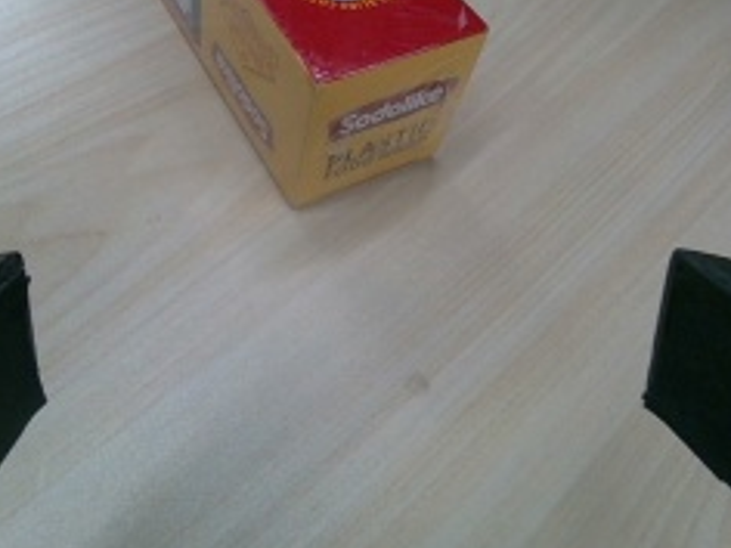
(1) Depth to the surface at column 314, row 215, please.
Solution: around 19.8 cm
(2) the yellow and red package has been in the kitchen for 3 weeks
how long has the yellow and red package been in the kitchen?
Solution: 3 weeks
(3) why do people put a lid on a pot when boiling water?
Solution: it traps heat so the water boils faster.
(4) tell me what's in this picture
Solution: a yellow and red sadalike box sits on a pale wood-grain surface, with dark gripper fingers at the left and right edges.
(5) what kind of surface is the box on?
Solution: a light wood-grain surface
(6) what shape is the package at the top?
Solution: a long rectangular box
